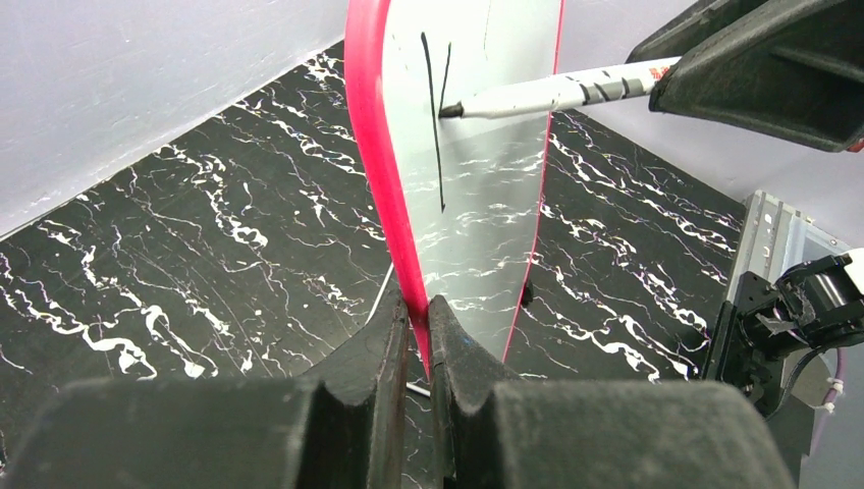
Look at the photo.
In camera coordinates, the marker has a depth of 0.123 m.
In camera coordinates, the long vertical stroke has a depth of 0.115 m.
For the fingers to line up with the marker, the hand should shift 0.038 m right.
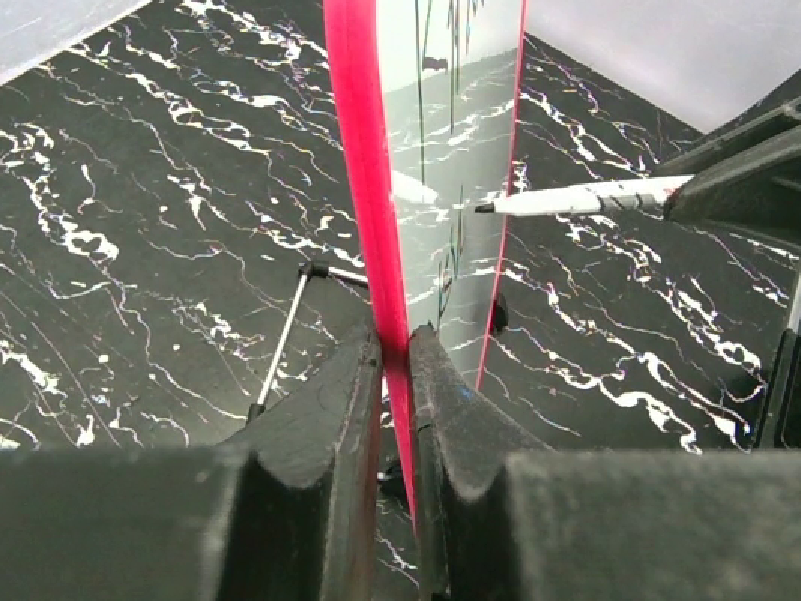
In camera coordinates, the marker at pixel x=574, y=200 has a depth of 0.224 m.
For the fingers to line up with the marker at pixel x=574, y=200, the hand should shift 0.061 m right.
